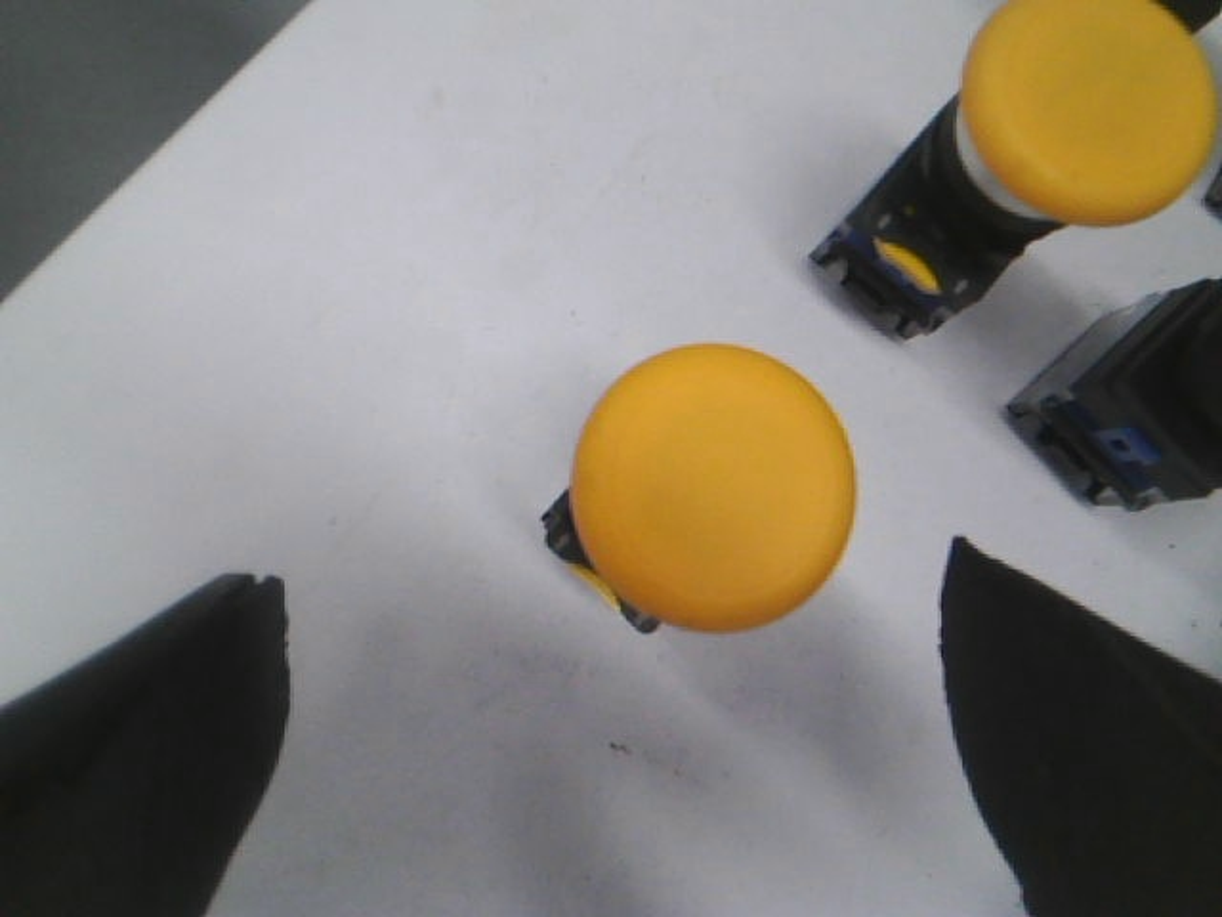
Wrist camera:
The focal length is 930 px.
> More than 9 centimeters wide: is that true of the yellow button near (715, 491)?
nope
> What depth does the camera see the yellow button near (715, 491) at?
Around 122 millimeters.
